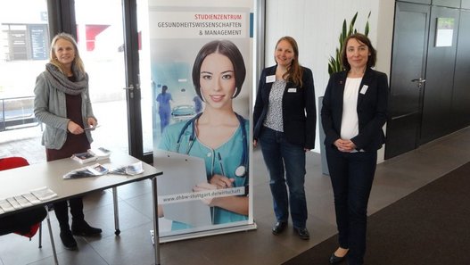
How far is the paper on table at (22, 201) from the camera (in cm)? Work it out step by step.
Opposite edges: (13, 197), (31, 204)
True span ≈ 10.0 cm
Span in the image = √((31 − 13)² + (204 − 197)²) = 19 px
Focal length ≈ 400 px
Depth = focal length × true span / span in the image = 400 × 10.0 / 19 = 210.5 cm
